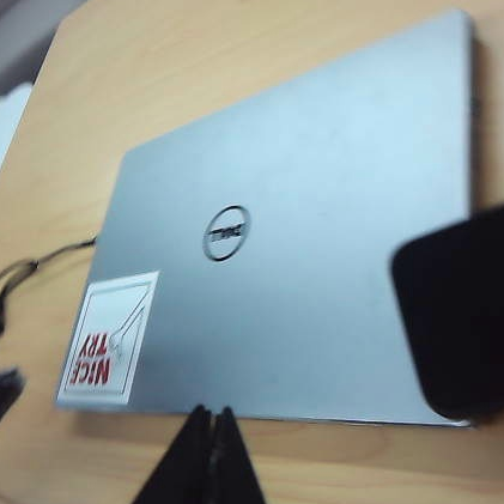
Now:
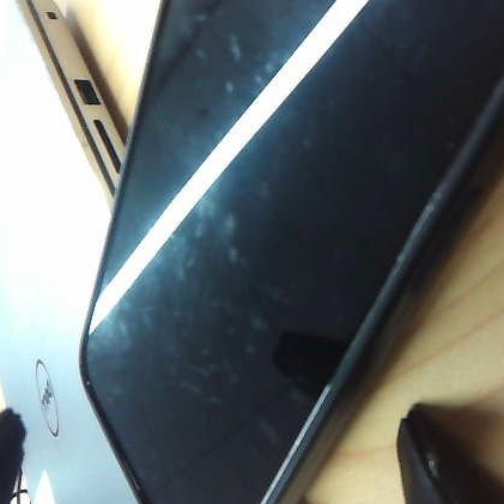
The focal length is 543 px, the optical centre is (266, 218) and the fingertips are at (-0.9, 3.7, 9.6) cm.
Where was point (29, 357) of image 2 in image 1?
[211, 201]
